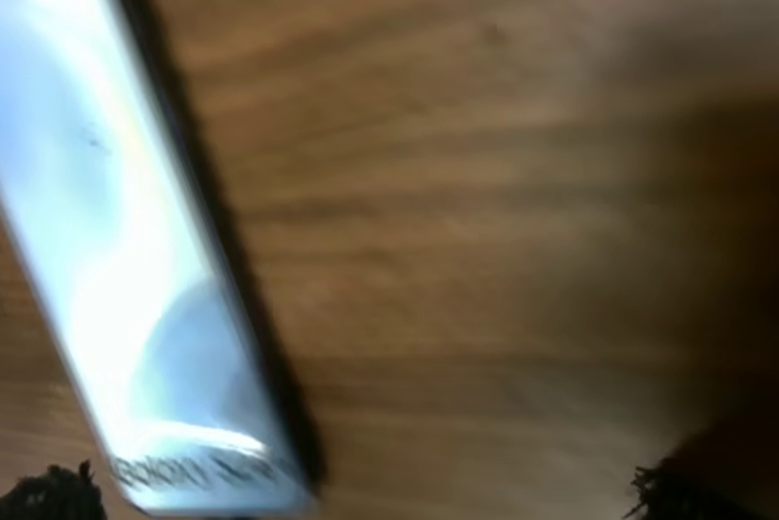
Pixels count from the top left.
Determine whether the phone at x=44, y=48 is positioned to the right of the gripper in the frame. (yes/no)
No.

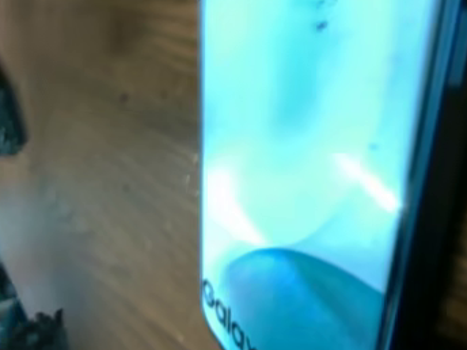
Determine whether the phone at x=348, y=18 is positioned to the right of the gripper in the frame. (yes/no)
Yes.

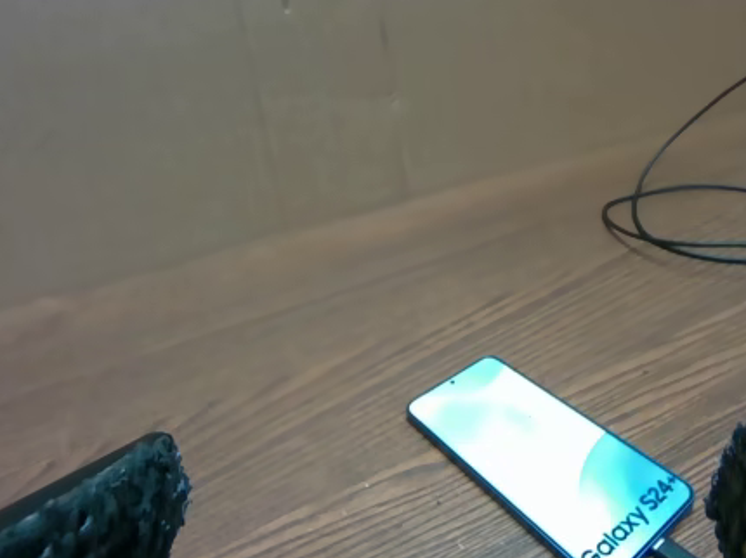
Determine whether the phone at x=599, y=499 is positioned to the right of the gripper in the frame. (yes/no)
Yes.

